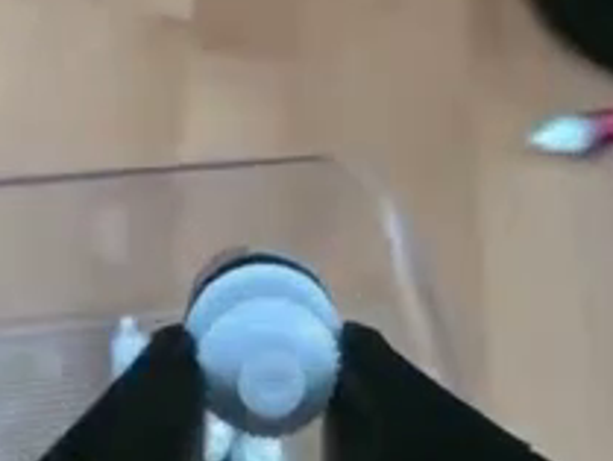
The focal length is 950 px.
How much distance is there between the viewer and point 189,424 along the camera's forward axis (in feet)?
0.262

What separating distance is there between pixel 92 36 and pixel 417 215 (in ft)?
0.565

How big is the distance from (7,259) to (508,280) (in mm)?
225

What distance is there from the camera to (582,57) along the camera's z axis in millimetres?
514

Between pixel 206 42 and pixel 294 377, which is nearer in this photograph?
pixel 294 377

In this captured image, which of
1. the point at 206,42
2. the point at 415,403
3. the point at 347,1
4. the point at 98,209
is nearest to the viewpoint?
the point at 415,403

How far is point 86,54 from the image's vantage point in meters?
0.429

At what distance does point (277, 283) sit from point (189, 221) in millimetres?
315

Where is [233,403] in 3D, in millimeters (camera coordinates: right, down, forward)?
(-8, 18, 98)

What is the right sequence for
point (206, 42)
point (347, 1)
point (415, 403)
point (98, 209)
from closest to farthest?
1. point (415, 403)
2. point (98, 209)
3. point (206, 42)
4. point (347, 1)

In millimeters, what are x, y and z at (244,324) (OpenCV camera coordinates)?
(-7, 9, 96)

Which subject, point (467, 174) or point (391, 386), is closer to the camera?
point (391, 386)

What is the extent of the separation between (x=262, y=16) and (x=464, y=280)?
0.522 feet

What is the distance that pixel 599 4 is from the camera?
498mm

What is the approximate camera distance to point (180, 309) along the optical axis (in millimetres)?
395

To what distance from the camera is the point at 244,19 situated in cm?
46.3

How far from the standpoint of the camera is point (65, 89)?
41.9 cm

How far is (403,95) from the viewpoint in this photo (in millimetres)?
474

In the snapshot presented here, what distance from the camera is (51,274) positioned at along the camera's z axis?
383 millimetres

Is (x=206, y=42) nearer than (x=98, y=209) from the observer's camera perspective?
No

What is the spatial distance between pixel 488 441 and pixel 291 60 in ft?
1.300

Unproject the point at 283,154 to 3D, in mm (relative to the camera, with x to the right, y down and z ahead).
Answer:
(-12, -35, 441)

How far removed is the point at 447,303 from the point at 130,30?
0.192 metres
